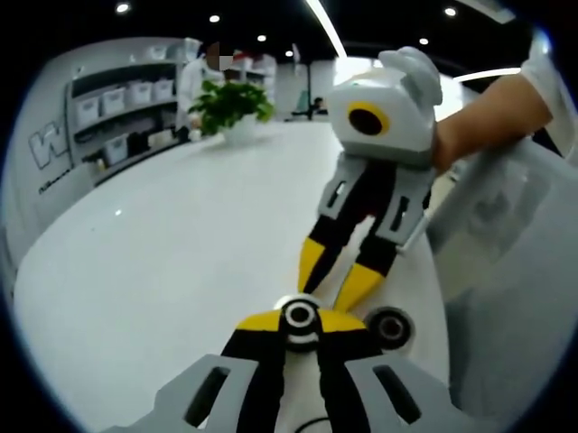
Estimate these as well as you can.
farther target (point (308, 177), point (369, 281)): Point (308, 177).
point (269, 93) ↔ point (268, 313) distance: 445.5 cm.
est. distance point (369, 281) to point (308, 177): 30.1 cm.
